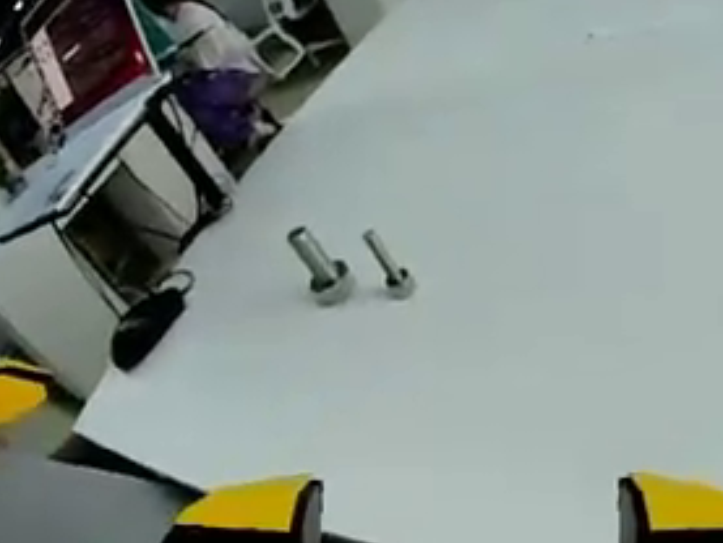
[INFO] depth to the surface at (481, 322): 0.36 m
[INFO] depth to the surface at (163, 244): 2.55 m
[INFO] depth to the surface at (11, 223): 0.77 m
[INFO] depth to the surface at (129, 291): 2.55 m
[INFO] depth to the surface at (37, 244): 1.93 m
